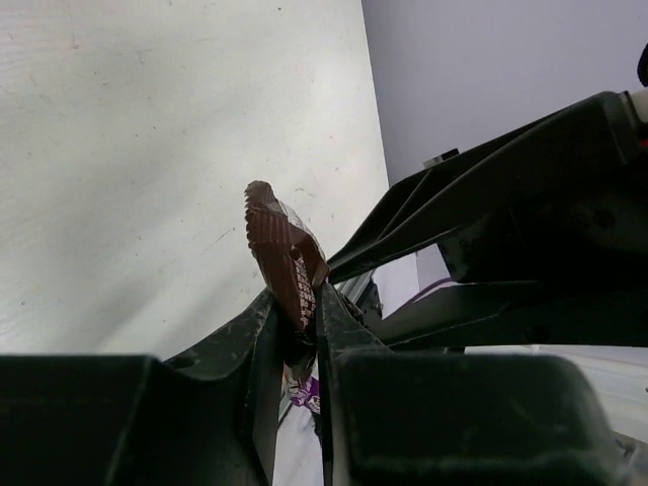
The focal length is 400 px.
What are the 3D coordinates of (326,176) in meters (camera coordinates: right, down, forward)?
(0.011, -0.078, 0.443)

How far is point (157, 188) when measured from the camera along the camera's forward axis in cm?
25.3

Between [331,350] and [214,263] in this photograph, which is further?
[214,263]

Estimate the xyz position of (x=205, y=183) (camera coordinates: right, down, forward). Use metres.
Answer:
(-0.081, -0.046, 0.287)

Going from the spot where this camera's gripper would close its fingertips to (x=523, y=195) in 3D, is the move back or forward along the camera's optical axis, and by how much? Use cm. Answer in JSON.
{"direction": "back", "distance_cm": 2.0}

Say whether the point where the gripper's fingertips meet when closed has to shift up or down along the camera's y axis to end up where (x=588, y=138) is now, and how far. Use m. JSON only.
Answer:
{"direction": "up", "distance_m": 0.048}

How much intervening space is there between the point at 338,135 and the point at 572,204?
35.1 cm

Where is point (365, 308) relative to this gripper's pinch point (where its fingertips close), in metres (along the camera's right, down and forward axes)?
(0.072, 0.067, 0.396)

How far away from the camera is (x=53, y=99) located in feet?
0.643

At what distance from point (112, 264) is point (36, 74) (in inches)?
4.05

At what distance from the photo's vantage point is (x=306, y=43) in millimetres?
390

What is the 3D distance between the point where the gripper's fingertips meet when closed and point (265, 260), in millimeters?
33

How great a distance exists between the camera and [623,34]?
453 millimetres

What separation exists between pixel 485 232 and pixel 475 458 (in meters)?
0.156

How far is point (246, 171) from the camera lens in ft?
1.070

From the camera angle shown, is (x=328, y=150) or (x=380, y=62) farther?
(x=380, y=62)

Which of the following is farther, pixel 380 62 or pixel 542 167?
pixel 380 62

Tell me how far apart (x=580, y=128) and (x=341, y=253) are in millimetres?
94

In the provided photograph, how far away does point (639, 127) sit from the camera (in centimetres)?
11.9

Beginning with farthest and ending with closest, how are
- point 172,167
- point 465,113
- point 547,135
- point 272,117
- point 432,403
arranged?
point 465,113 > point 272,117 > point 172,167 > point 547,135 > point 432,403

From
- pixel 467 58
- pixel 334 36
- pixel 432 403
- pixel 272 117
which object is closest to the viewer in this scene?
pixel 432 403

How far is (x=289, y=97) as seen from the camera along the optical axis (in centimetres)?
37.2

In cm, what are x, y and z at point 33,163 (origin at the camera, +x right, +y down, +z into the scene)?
(-13.7, -4.0, 19.1)

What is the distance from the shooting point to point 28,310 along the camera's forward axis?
0.631 feet

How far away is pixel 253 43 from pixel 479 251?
256mm

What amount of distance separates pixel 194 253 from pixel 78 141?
0.104 m

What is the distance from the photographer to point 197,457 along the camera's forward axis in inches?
2.11
